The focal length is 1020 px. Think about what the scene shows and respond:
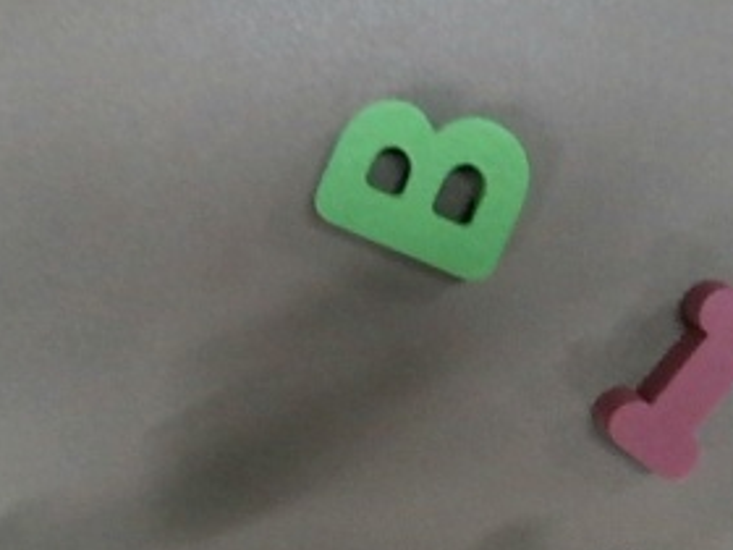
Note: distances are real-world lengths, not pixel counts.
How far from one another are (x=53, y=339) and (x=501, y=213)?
0.255ft

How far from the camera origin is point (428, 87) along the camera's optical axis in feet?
0.54

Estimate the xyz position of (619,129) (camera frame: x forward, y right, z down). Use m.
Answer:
(0.166, 0.042, -0.024)

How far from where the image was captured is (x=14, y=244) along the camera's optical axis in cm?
16.8

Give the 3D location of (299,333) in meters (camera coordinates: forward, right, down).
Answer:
(0.172, -0.011, 0.010)

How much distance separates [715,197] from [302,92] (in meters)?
0.07

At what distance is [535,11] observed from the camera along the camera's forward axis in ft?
0.53

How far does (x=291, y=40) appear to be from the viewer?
0.532 feet

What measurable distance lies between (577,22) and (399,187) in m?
0.04

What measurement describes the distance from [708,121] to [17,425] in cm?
12.7

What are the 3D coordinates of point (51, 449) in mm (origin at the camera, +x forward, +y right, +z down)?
(176, -54, 30)

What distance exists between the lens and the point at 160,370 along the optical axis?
0.17 meters

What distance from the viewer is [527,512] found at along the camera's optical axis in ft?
0.59

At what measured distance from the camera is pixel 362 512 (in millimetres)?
179

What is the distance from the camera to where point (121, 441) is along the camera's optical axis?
175mm

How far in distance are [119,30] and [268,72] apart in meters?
0.03

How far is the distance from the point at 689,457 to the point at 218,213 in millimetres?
88

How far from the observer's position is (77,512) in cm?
17.8
